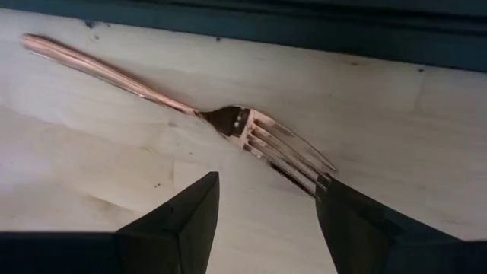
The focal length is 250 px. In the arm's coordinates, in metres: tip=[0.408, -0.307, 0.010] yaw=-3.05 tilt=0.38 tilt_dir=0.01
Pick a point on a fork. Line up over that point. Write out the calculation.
Fork: at (259, 137)
Going straight down, the gripper lands at: (274, 170)
Offset right in the image ~ -0.008 m
Offset up in the image ~ 0.016 m
Image right, in the arm's axes = (cos(yaw), sin(yaw)) = (cos(-3.05), sin(-3.05)) = (-0.996, -0.091)
Image up, in the arm's axes = (-sin(yaw), cos(yaw)) = (0.091, -0.996)
Move = offset right * image right + offset up * image up = -0.008 * (-0.996, -0.091) + 0.016 * (0.091, -0.996) = (0.009, -0.015) m
Target = tip + move = (0.408, -0.307) + (0.009, -0.015) = (0.417, -0.322) m
Distance to move = sqrt(0.009**2 + (-0.015)**2) = 0.017 m
Lined up to begin with (within 0.02 m)? 0.017 < 0.02, so yes
